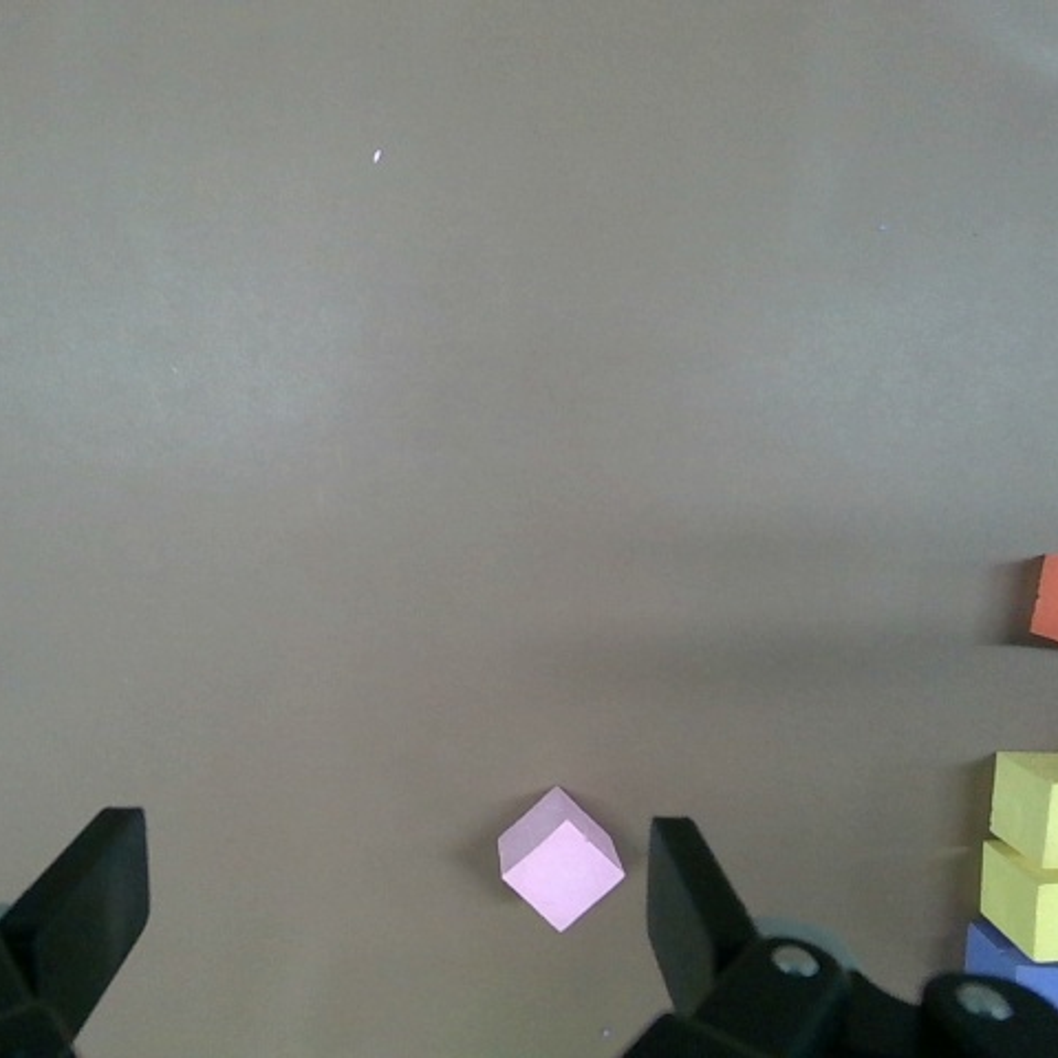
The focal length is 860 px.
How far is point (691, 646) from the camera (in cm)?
63.6
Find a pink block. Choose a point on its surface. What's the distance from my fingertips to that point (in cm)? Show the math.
Where the fingertips would meet: pixel (398, 861), depth ≈ 16.4 cm
Pink block: pixel (560, 860), depth ≈ 59.8 cm
Ahead = object depth - fingertip depth = 59.8 - 16.4 = 43.4 cm
Right of the fingertips ≈ 8.7 cm
Down from the fingertips ≈ 16.4 cm
Distance = √(ahead² + right² + down²) = √(43.4² + 8.7² + 16.4²) = 47.2 cm
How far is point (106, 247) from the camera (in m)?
0.60
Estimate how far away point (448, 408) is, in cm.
61.7
